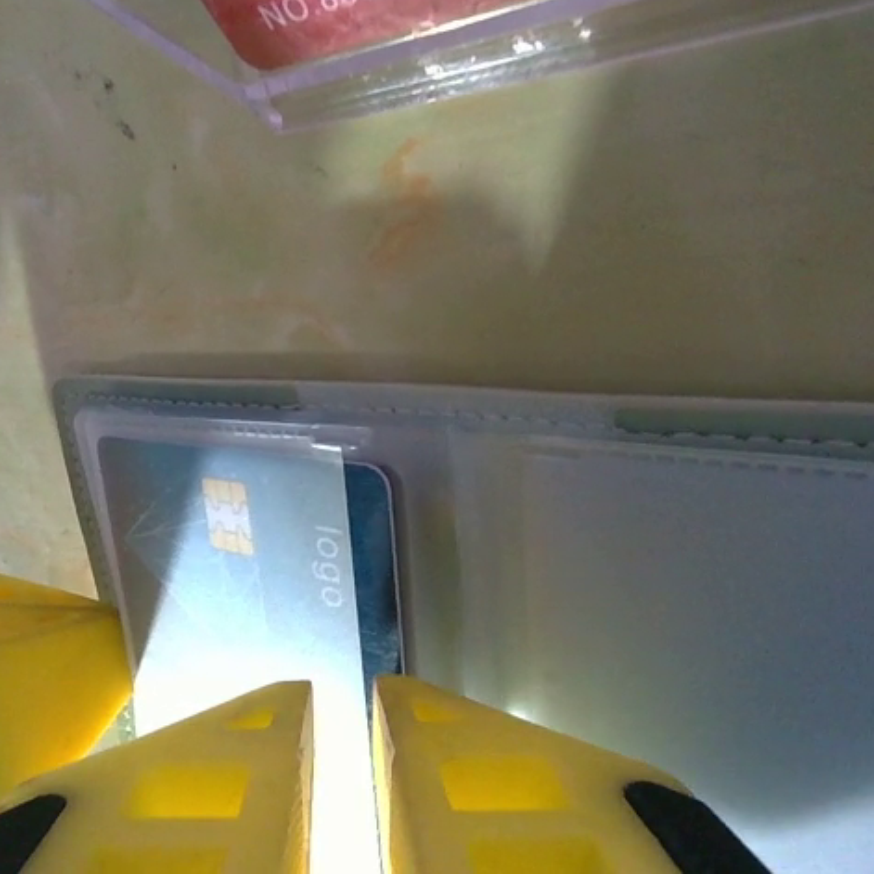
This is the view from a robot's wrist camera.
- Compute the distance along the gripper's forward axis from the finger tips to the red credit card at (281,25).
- 15 mm
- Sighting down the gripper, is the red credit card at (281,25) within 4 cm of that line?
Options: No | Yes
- No
